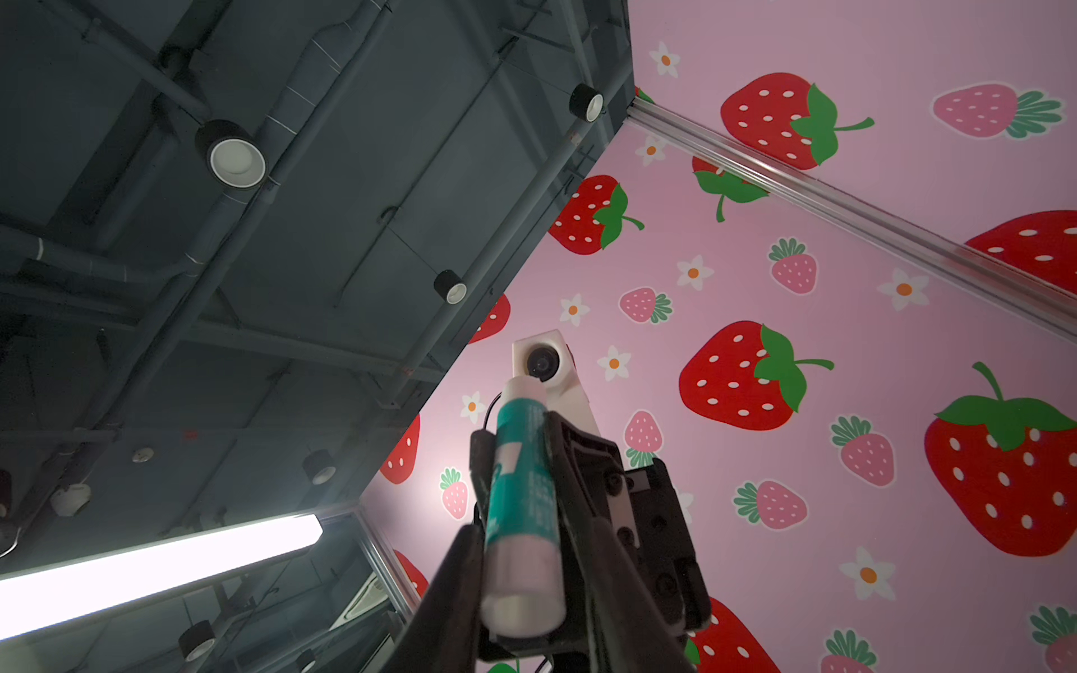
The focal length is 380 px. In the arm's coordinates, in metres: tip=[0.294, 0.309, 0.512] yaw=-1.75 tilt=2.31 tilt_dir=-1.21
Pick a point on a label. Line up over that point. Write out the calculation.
Label: pixel (521, 489)
Going straight down, the gripper lands at: (534, 545)
Gap right in the picture ≈ 0.005 m (measured parallel to the ground, though from here the point appears left of the landing spot)
Gap up in the picture ≈ -0.006 m (measured parallel to the ground, though from here the point appears above the landing spot)
Picture right, in the arm's axes = (cos(yaw), sin(yaw)) = (cos(-1.75), sin(-1.75)) = (-0.178, -0.984)
Picture up, in the arm's axes = (-sin(yaw), cos(yaw)) = (0.984, -0.178)
Move = gap right × picture right + gap up × picture up = 0.005 × (-0.178, -0.984) + (-0.006) × (0.984, -0.178) = (-0.007, -0.004) m
Target = tip + move = (0.294, 0.309) + (-0.007, -0.004) = (0.287, 0.305) m
Length of the move = √((-0.007)² + (-0.004)²) = 0.008 m
Lined up to begin with (within 0.02 m)? 0.008 < 0.02, so yes
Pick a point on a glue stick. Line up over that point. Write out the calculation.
Glue stick: pixel (521, 608)
Going straight down, the gripper lands at: (534, 545)
Gap right in the picture ≈ -0.011 m
Gap up in the picture ≈ -0.010 m
Picture right, in the arm's axes = (cos(yaw), sin(yaw)) = (cos(-1.75), sin(-1.75)) = (-0.178, -0.984)
Picture up, in the arm's axes = (-sin(yaw), cos(yaw)) = (0.984, -0.178)
Move = gap right × picture right + gap up × picture up = -0.011 × (-0.178, -0.984) + (-0.010) × (0.984, -0.178) = (-0.008, 0.013) m
Target = tip + move = (0.294, 0.309) + (-0.008, 0.013) = (0.286, 0.322) m
Length of the move = √((-0.008)² + 0.013²) = 0.015 m
Lined up to begin with (within 0.02 m)? 0.015 < 0.02, so yes
